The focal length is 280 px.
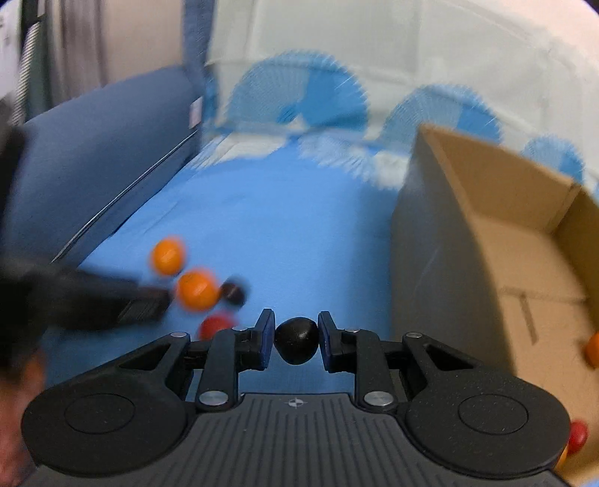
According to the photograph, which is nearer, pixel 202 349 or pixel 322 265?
pixel 202 349

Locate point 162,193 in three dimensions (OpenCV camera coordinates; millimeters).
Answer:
(-195, -85, 372)

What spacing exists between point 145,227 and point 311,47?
0.42 m

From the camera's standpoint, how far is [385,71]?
1.372ft

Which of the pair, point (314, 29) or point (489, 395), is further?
point (314, 29)

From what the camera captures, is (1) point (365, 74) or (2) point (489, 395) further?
(1) point (365, 74)

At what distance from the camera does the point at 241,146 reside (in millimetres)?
500

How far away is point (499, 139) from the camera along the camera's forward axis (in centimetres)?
43.2

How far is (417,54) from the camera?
389 mm

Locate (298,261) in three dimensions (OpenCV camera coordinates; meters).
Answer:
(0.003, 0.010, 0.292)

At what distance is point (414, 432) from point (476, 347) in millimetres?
75

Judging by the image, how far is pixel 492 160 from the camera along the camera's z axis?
27.0cm

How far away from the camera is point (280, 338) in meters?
0.13

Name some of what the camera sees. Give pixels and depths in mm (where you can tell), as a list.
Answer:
- cardboard box [449,243]: 149 mm
- dark plum [295,346]: 128 mm
- orange fruit [592,350]

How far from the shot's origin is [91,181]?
0.26 metres

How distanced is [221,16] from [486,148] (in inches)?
20.99

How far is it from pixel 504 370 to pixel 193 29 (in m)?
0.67

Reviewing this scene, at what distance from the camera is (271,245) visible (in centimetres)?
30.5
